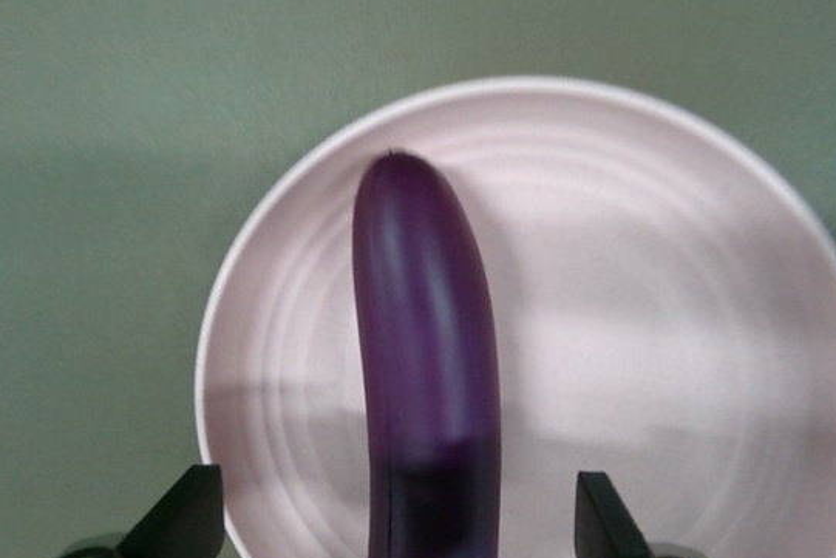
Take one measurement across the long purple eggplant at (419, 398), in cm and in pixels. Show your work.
True size ≈ 3.6 cm
Edges: (367, 400), (498, 395)
Apparent size = √((498 - 367)² + (400 - 395)²) = 131 px
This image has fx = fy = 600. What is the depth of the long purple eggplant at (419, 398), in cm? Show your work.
Distance = focal length · true size / apparent size = 600 · 3.6 / 131 = 16.5 cm
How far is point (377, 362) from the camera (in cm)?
15.9
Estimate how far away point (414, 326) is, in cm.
15.3
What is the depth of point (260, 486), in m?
0.196
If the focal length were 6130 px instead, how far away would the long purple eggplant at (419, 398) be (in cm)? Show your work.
Distance = focal length · true size / apparent size = 6130 · 3.6 / 131 = 168.5 cm
